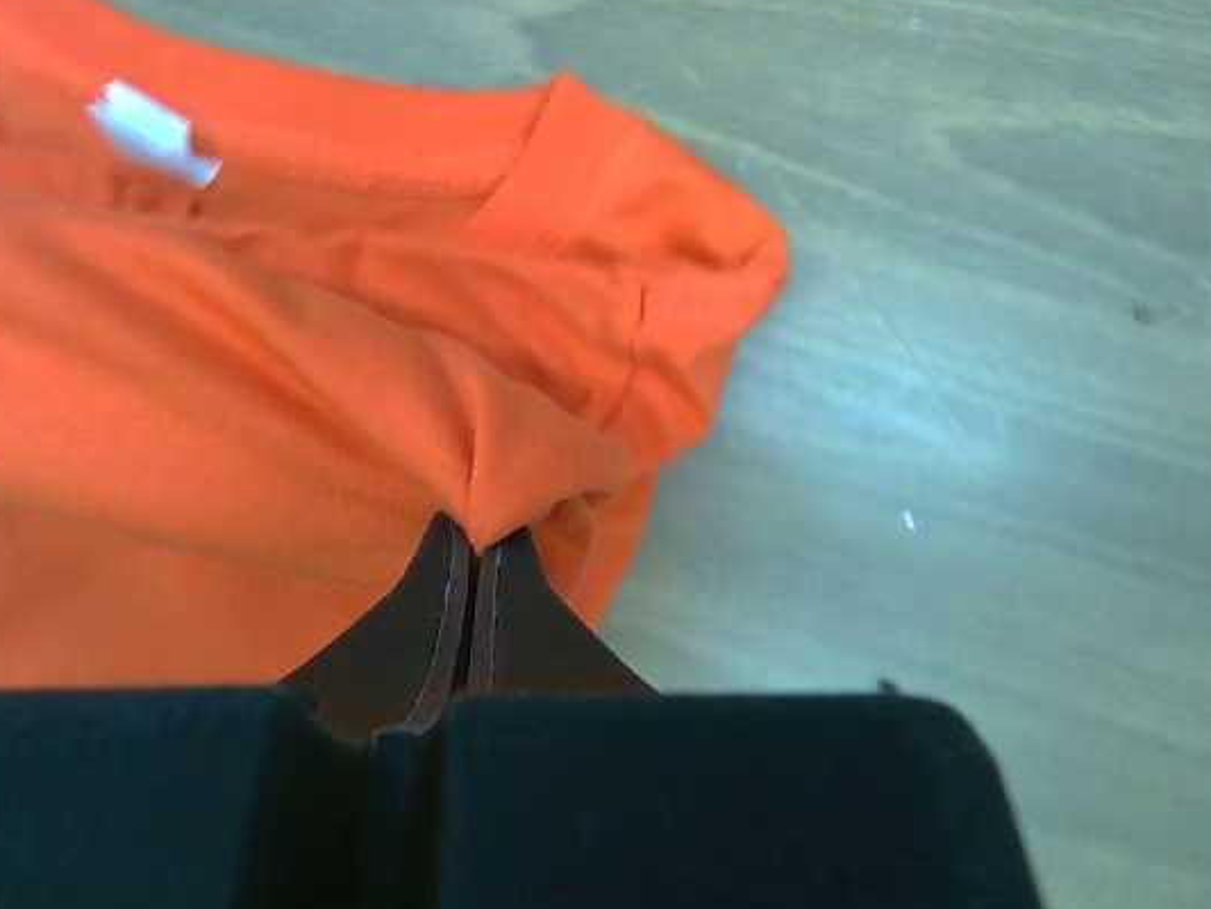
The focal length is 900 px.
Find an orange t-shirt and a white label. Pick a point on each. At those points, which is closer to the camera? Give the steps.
Orange t-shirt: at (128, 423), depth ≈ 16.3 cm
White label: at (142, 128), depth ≈ 22.0 cm
Comparison: 16.3 < 22.0
Answer: orange t-shirt
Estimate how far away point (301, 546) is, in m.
0.166
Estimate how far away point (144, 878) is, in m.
0.030
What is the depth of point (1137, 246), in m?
0.210
